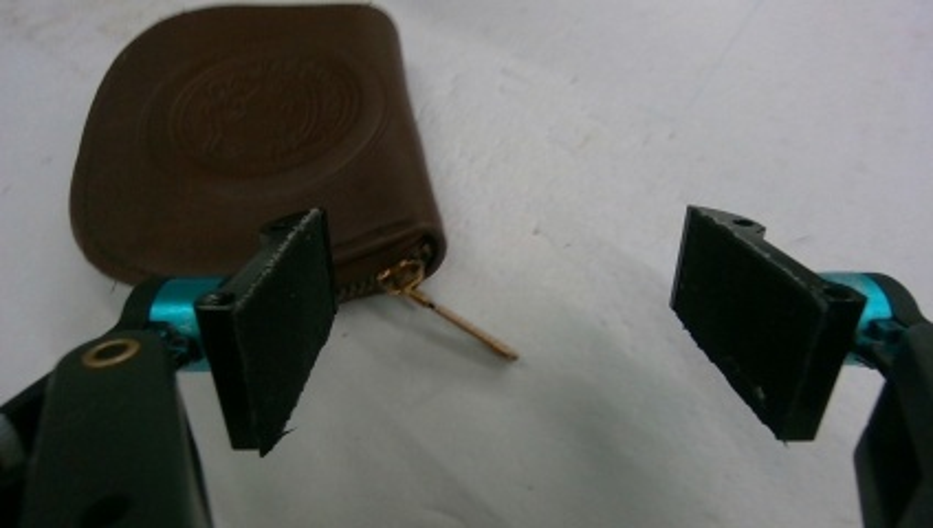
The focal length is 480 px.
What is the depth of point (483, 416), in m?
0.110
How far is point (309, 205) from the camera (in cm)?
10.8
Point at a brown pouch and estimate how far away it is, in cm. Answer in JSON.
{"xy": [251, 126], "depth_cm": 11.9}
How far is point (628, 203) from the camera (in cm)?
14.6
